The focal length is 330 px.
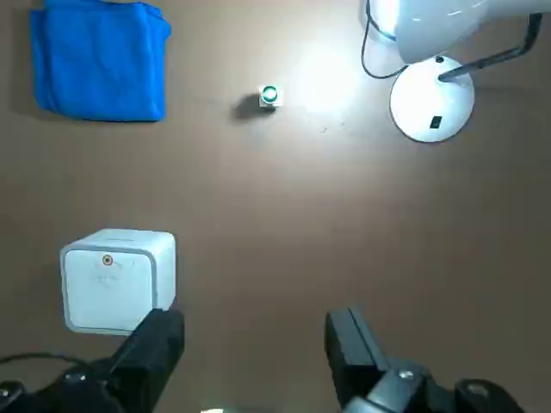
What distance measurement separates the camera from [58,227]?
61.5cm

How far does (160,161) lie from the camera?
588 mm

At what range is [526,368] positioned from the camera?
0.676 metres

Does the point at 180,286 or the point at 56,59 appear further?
the point at 180,286

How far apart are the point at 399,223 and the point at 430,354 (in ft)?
0.952

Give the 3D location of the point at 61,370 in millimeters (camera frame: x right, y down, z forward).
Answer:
(-449, 333, 685)

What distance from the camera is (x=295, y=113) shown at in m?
0.570

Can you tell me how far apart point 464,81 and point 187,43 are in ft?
1.517

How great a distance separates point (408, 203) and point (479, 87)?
0.744ft

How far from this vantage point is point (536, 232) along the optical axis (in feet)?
2.010

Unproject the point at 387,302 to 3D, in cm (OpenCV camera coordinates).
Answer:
(21.3, 18.0, 64.6)

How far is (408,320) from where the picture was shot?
2.147 ft

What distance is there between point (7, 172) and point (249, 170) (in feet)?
1.430

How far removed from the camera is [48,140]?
58.1 cm

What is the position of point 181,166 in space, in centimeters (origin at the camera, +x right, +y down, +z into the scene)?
(-17.2, -7.7, 59.0)

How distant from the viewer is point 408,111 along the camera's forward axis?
560mm

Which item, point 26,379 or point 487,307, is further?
point 26,379

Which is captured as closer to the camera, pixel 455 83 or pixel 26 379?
pixel 455 83

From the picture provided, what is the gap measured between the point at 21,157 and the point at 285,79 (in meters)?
0.485

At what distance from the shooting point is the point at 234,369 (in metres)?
0.681

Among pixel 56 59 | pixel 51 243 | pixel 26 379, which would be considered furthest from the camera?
pixel 26 379

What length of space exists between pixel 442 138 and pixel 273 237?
1.121 ft

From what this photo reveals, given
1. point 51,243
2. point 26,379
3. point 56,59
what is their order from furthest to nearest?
point 26,379 > point 51,243 > point 56,59
